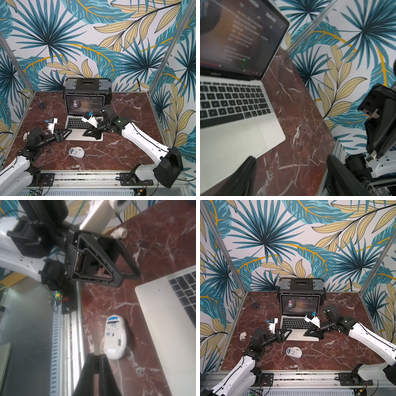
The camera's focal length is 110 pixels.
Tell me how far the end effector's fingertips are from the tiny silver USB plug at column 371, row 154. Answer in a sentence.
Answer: The distance separating the tiny silver USB plug at column 371, row 154 from the fingertips is 11.6 cm.
